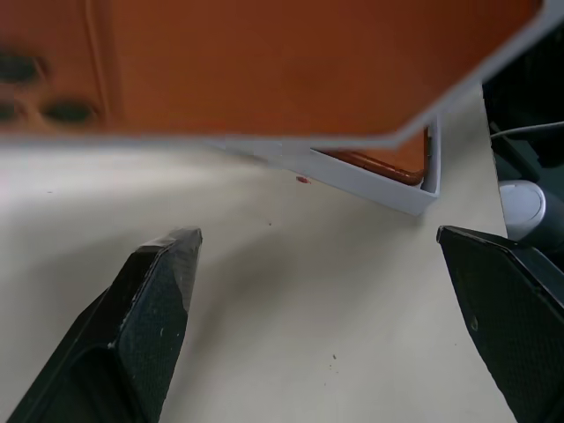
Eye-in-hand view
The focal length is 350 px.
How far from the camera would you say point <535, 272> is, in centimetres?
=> Approximately 6.5 centimeters
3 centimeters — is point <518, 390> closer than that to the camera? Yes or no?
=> No
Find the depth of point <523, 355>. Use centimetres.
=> Approximately 6.7 centimeters
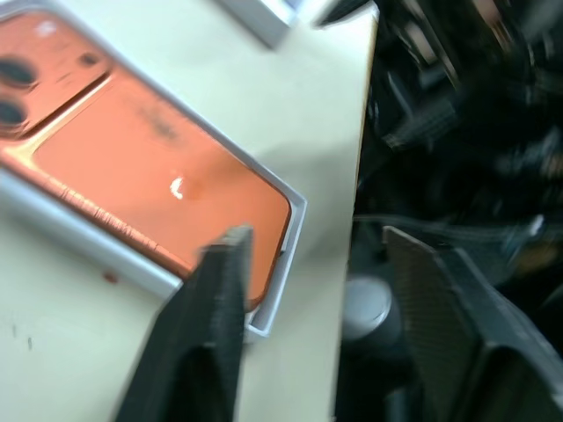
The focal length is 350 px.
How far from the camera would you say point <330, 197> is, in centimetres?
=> Approximately 25.5 centimeters
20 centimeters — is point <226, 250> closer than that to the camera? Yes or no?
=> Yes
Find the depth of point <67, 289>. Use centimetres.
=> Approximately 13.1 centimeters
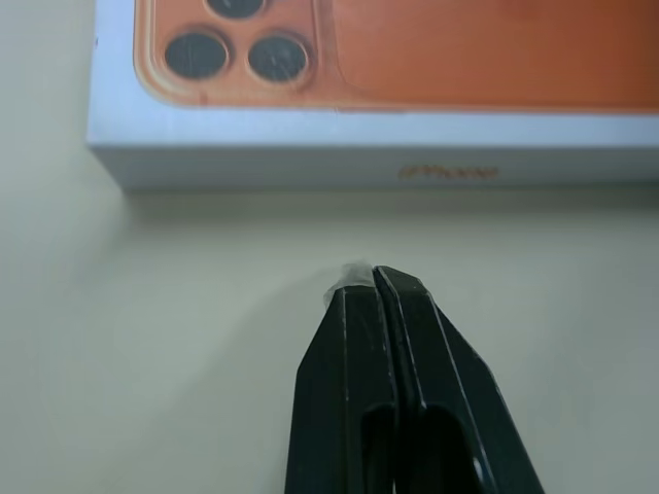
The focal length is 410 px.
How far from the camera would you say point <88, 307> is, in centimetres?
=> Approximately 10.3 centimeters
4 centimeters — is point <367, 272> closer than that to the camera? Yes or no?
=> No
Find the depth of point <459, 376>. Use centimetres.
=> Approximately 6.1 centimeters
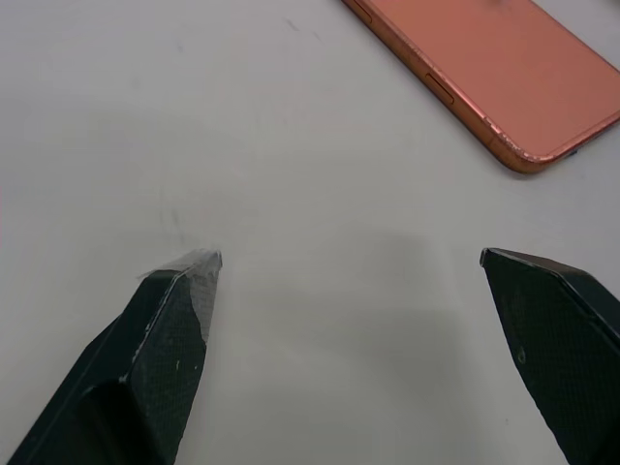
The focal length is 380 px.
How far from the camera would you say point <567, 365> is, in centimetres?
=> Approximately 6.7 centimeters
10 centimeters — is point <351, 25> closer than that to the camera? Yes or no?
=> No
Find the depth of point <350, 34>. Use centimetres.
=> Approximately 18.3 centimeters
